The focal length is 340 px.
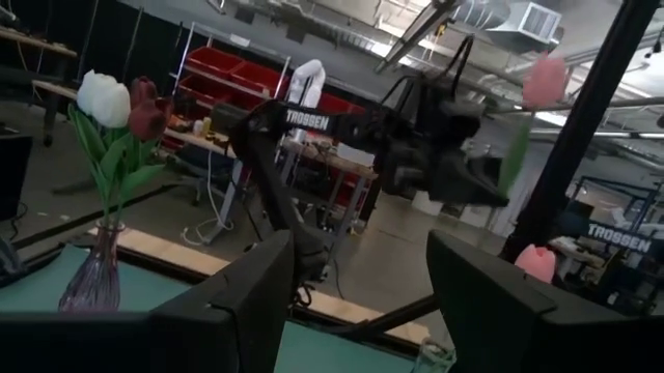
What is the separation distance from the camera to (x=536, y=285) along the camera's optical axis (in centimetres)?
6.9

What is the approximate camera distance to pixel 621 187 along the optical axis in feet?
15.75

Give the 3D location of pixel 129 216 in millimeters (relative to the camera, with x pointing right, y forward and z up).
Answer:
(-1667, 2712, -215)

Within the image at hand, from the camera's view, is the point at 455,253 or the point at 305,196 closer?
the point at 455,253

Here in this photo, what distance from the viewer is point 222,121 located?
348.6 centimetres

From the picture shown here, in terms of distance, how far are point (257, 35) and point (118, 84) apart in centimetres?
482.7

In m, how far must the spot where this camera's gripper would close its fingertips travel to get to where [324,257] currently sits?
0.49

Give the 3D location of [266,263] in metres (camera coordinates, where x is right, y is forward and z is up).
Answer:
(-0.016, 0.080, -0.018)

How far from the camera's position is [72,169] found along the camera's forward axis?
314.5cm

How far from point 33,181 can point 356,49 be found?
398.9 centimetres

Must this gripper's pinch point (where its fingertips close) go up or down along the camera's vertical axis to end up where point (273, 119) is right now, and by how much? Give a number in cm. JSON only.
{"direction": "up", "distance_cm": 14.3}

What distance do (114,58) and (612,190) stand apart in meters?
7.08

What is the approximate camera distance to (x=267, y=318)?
7.8 centimetres

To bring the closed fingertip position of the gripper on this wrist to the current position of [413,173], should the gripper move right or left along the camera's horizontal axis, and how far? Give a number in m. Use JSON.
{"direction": "right", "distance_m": 0.077}

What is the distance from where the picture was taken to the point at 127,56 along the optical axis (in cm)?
423.3

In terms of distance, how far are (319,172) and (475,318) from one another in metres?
3.39

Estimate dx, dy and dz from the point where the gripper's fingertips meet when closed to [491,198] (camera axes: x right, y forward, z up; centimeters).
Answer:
(15.4, 24.0, 1.0)

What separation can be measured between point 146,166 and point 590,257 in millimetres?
5648

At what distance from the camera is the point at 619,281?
13.654ft

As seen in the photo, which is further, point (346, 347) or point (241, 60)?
point (241, 60)

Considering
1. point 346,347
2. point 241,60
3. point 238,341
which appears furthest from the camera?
point 241,60

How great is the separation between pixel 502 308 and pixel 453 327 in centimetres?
2.5

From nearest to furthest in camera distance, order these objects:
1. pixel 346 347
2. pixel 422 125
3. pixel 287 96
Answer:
pixel 422 125, pixel 346 347, pixel 287 96

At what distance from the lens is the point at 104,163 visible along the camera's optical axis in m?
0.38

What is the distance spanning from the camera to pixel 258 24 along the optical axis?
4640 mm

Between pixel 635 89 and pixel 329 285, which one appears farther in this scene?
pixel 635 89

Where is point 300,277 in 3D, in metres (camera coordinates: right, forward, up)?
(-0.056, 0.557, -0.145)
